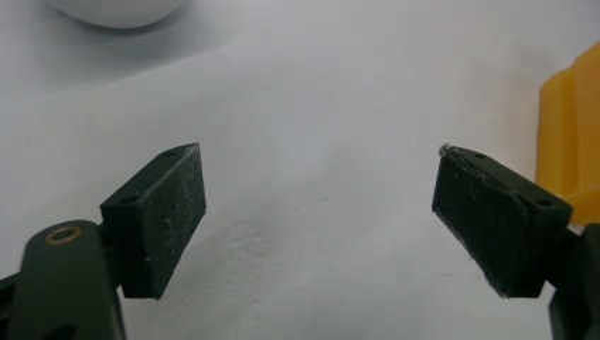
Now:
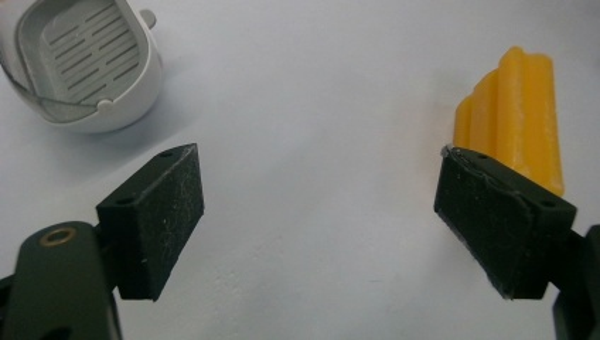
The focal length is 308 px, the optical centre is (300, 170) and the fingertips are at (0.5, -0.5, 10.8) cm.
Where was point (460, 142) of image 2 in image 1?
[555, 122]
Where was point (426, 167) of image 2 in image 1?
[508, 144]
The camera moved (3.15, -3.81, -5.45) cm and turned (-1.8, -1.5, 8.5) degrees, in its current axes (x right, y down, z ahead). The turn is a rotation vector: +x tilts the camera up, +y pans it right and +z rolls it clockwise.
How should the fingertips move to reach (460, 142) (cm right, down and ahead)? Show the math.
In image 1: (555, 122)
Lens distortion: small
With the camera's turn undone = (555, 122) rotated by (1.8, 1.5, -8.5) degrees = (560, 72)
Shift in x = 560 - 460 = 100 px
Pixels from centre = 560 - 300 = 260 px
Depth = (focal length · move right - pixels from centre · move ahead) / shift = (308 · 3.15 - 260 · (-5.45)) / 100 = (970.2 - (-1417)) / 100 = 2387.2 / 100 = 23.9 cm
Right of the camera = (x - centre x) · depth / focal length = (460 - 300) · 23.9 / 308 = 12.4 cm
Down from the camera = (y - centre y) · depth / focal length = (142 - 170) · 23.9 / 308 = -2.2 cm
Offset = (right, down, depth) - fingertips = (12.4, -2.2, 23.9) - (0.5, -0.5, 10.8) = (11.9, -1.7, 13.1) cm
Would the fingertips close on that exact spot? no
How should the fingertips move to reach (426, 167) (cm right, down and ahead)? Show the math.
In image 1: (508, 144)
Lens distortion: small
With the camera's turn undone = (508, 144) rotated by (1.8, 1.5, -8.5) degrees = (514, 102)
Shift in x = 514 - 426 = 88 px
Pixels from centre = 514 - 300 = 214 px
Depth = (focal length · move right - pixels from centre · move ahead) / shift = (308 · 3.15 - 214 · (-5.45)) / 88 = (970.2 - (-1166.3)) / 88 = 2136.5 / 88 = 24.3 cm
Right of the camera = (x - centre x) · depth / focal length = (426 - 300) · 24.3 / 308 = 9.9 cm
Down from the camera = (y - centre y) · depth / focal length = (167 - 170) · 24.3 / 308 = -0.2 cm
Offset = (right, down, depth) - fingertips = (9.9, -0.2, 24.3) - (0.5, -0.5, 10.8) = (9.4, 0.3, 13.5) cm
Would the fingertips close on that exact spot? no
